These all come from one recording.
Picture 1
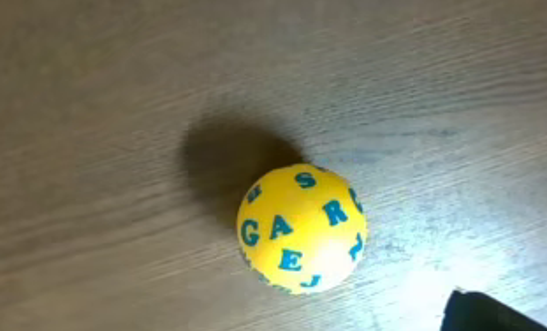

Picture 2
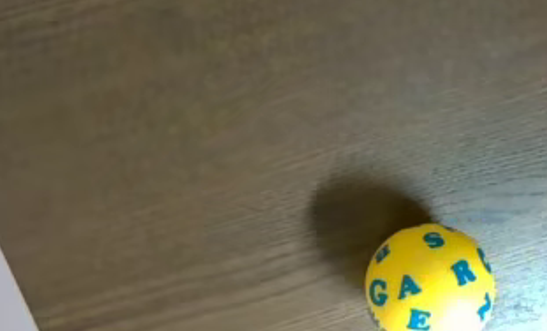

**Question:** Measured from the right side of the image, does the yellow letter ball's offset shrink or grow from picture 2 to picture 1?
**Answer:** Grow.

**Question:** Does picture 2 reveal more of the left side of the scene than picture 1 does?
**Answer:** Yes.

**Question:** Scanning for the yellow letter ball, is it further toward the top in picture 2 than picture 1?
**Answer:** No.

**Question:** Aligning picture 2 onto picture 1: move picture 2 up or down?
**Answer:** Up.

